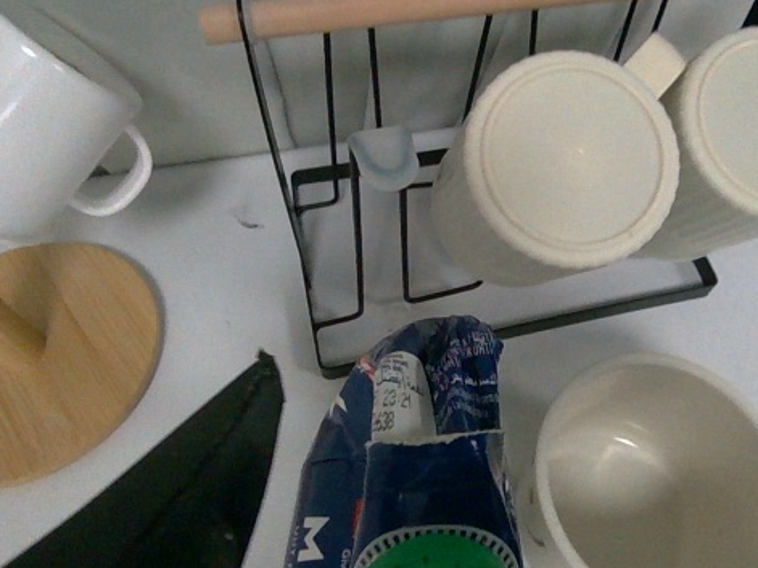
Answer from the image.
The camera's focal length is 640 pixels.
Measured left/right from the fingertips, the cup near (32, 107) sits 15 centimeters left.
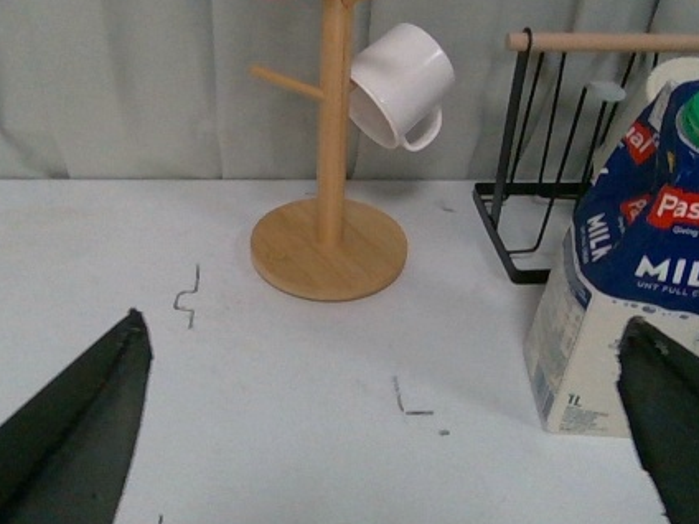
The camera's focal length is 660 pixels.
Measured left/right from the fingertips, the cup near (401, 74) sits 6 centimeters right.
